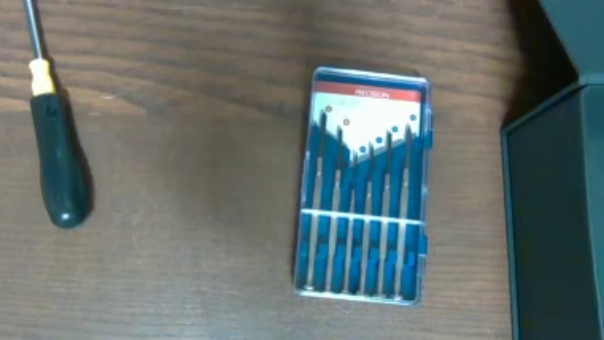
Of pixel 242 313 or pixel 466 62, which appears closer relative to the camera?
pixel 242 313

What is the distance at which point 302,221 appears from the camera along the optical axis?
0.29m

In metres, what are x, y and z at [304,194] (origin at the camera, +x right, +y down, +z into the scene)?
(0.001, 0.014, 0.294)

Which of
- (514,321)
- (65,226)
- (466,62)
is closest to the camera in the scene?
(65,226)

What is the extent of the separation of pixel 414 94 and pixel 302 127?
70 millimetres

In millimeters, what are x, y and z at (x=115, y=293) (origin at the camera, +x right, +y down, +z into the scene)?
(-104, 69, 282)

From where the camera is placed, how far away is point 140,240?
0.29 meters

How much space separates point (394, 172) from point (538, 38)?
0.438ft

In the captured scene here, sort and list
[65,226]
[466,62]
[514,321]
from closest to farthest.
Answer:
[65,226]
[514,321]
[466,62]

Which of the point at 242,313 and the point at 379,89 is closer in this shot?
the point at 242,313

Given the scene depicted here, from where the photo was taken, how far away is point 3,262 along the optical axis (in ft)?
0.92

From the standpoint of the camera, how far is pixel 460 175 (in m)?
0.31

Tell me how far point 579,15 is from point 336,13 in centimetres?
13.6

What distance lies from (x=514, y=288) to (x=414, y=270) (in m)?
0.06

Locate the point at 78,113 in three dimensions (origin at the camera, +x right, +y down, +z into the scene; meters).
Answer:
(-0.131, -0.033, 0.302)

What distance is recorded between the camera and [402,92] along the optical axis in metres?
0.32

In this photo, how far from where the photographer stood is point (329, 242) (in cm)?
28.9

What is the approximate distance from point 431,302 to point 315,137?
0.12 m

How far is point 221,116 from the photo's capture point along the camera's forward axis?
30.9 centimetres

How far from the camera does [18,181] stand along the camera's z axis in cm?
29.0

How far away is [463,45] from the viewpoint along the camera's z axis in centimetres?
33.1

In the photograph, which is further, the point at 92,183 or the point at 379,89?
the point at 379,89

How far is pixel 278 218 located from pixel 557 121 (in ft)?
0.51
